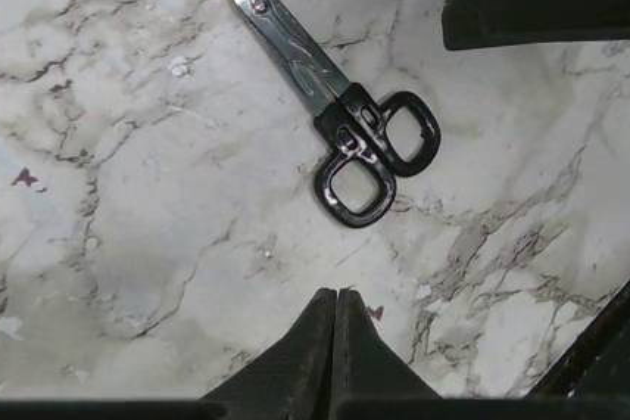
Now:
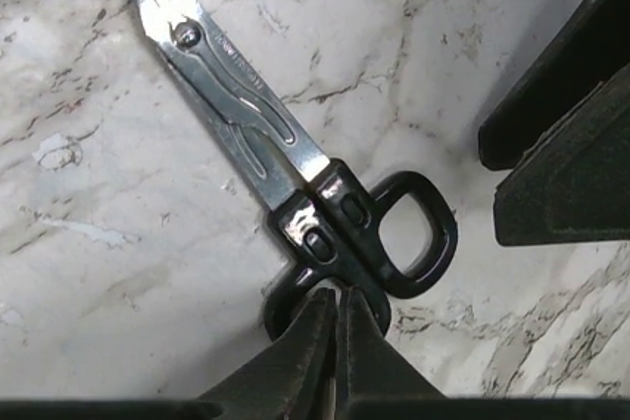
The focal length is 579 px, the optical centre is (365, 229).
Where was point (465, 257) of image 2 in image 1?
[441, 161]
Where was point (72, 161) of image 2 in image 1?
[188, 72]
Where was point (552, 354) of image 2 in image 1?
[503, 246]
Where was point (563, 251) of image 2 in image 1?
[513, 171]
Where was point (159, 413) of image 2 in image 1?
on the gripper
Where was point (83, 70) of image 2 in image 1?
[197, 18]
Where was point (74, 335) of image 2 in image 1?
[184, 178]
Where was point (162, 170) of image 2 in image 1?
[240, 83]
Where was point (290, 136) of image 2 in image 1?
[325, 68]
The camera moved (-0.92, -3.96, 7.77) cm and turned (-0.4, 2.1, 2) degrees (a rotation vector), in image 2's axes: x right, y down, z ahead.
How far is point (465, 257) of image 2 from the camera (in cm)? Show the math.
Match in image 1: (441, 161)
Lens distortion: small
With the camera's turn undone = (441, 161) rotated by (0.4, -2.1, -2) degrees = (417, 155)
Parallax in y = 155 − 257 = -102 px
Pixels from centre = 155 − 229 = -74 px
Depth = (focal length × move down − pixels from centre × move ahead) / parallax = (579 × (-3.96) − (-74) × 7.77) / (-102) = (-2292.84 − (-574.98)) / (-102) = -1717.86 / (-102) = 16.8 cm
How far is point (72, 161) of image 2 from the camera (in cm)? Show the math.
Match in image 1: (188, 72)
Lens distortion: small
With the camera's turn undone = (188, 72) rotated by (0.4, -2.1, -2) degrees = (159, 72)
Parallax in y = 72 − 161 = -89 px
Pixels from centre = 72 − 229 = -157 px
Depth = (focal length × move down − pixels from centre × move ahead) / parallax = (579 × (-3.96) − (-157) × 7.77) / (-89) = (-2292.84 − (-1219.89)) / (-89) = -1072.95 / (-89) = 12.1 cm
